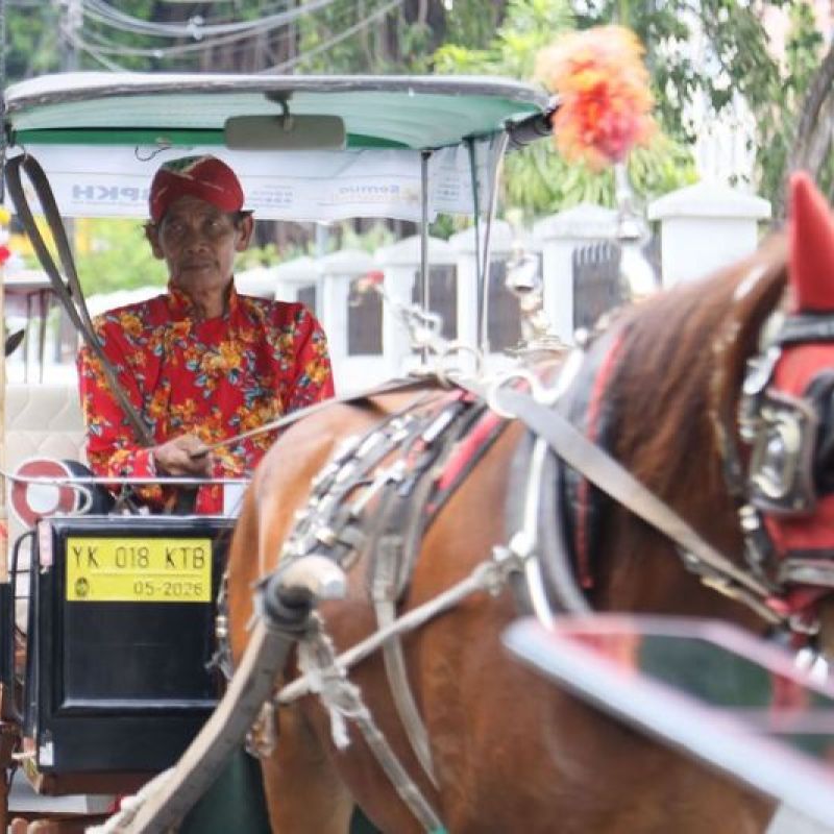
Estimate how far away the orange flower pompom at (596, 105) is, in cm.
422.7
